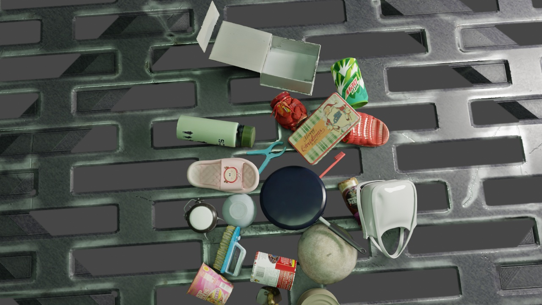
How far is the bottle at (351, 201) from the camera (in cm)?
114.6
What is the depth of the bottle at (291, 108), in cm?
117.6
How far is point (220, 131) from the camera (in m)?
1.14
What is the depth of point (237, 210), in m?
1.14
